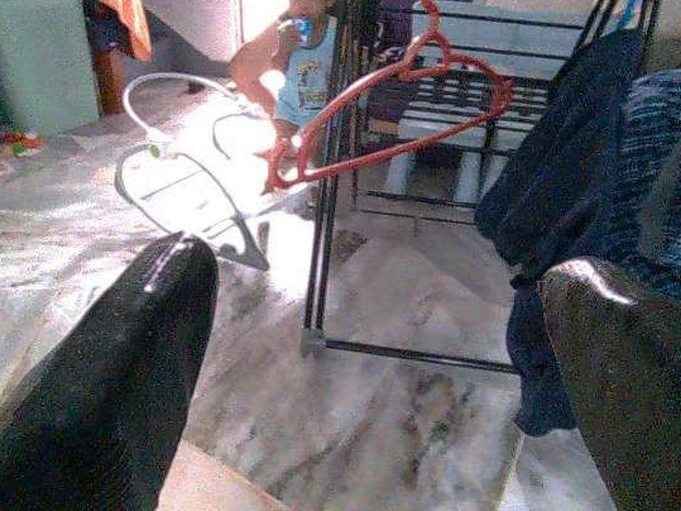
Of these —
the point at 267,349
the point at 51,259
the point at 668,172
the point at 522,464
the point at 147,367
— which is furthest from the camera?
the point at 51,259

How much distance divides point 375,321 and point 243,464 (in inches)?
18.92

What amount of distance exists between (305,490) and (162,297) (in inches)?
35.13

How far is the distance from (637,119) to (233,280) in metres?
1.058

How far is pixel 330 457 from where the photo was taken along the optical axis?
3.051ft

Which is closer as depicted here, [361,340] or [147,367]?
[147,367]

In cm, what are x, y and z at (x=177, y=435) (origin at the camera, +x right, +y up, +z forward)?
(-2.7, -3.0, 8.5)

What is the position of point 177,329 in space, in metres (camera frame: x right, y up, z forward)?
(-0.025, -0.011, 0.079)

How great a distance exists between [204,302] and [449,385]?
107.3 centimetres

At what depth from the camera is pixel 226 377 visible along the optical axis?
106.6cm

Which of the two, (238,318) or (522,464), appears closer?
(522,464)

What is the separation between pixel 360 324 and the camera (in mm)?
1238

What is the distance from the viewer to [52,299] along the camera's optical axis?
122.6 centimetres

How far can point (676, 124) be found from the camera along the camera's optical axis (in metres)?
0.429

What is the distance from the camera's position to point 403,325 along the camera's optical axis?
1244mm

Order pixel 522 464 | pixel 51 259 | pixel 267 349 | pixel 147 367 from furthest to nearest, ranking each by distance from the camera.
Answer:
1. pixel 51 259
2. pixel 267 349
3. pixel 522 464
4. pixel 147 367

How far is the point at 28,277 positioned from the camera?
4.237 feet

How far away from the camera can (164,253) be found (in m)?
0.087

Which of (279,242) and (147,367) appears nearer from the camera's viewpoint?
(147,367)

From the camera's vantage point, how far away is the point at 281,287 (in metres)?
1.325

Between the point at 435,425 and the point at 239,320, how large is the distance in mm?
507

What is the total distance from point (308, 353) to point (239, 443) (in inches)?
10.43

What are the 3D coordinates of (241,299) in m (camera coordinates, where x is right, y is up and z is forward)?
(-0.245, -0.111, 1.279)
